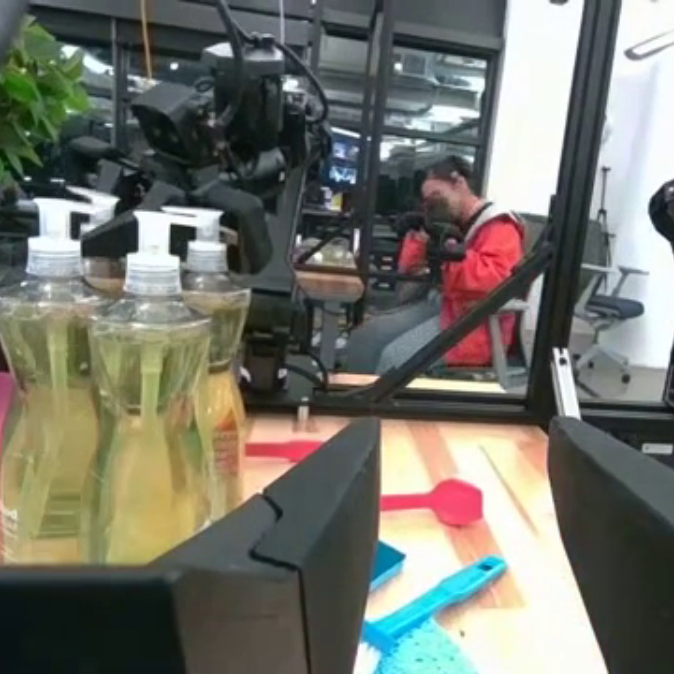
What up/down adjustment of the end effector, in its own frame, centers it on the blue brush at pixel 467,583? (Unit: inches)
Go 9.9 in down.

What advance is still needed to bring the fingertips level with the blue brush at pixel 467,583? (Unit: inches)
9.8 in along the approach axis.

In this image, how far are the gripper's fingertips from the red brush at pixel 454,498? (Unit: inches)
My estimate: 17.0 in.

